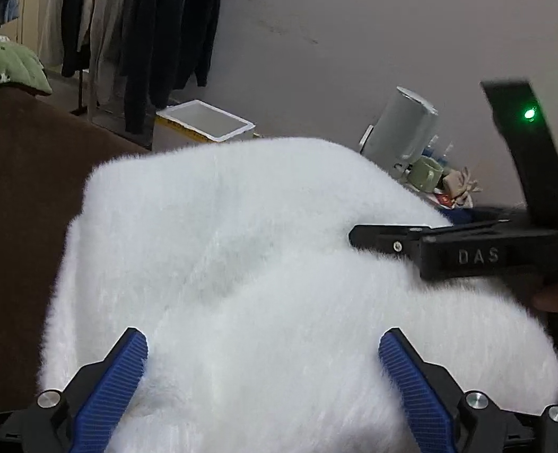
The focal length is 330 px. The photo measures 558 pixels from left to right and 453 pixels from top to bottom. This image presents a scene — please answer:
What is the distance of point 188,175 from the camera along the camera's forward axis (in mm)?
229

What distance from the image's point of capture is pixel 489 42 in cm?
82.4

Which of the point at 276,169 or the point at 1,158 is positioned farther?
the point at 1,158

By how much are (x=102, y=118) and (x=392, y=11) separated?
4.306ft

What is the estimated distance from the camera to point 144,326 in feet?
0.44

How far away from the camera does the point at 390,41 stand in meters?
0.99

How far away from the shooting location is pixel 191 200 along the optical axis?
20.8cm

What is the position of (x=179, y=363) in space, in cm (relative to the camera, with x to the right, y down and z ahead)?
(-4.1, 5.7, 12.3)

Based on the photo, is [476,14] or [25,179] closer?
[25,179]

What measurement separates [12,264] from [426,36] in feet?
4.17

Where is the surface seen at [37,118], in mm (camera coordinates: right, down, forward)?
(-486, -233, 507)

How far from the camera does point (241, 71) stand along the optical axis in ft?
4.22

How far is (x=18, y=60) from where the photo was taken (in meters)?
0.59

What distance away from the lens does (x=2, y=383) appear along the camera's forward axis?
19.8 centimetres

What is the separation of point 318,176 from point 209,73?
1.32m

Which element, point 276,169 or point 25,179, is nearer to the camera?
point 276,169

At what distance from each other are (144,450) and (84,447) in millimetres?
34
